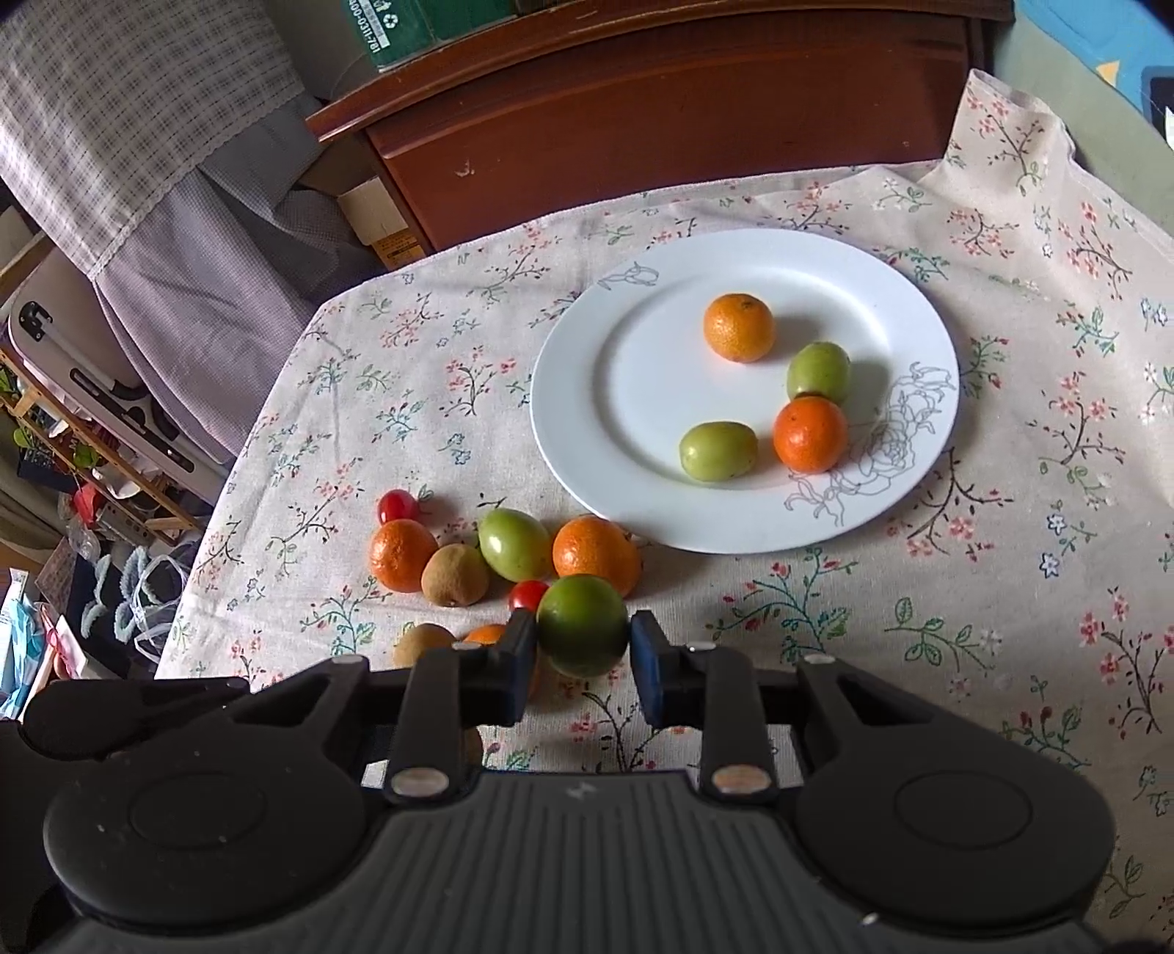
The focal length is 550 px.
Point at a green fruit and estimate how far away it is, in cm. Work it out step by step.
Location: (584, 624)
Opposite edges: (582, 574), (582, 678)
Span in pixels = 678 - 574 = 104 px
Actual span ≈ 2.7 cm
Distance from the camera = focal length · actual span / span in pixels = 550 · 2.7 / 104 = 14.3 cm
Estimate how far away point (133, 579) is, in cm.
60.6
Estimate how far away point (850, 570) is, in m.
0.179
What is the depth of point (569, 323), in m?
0.286
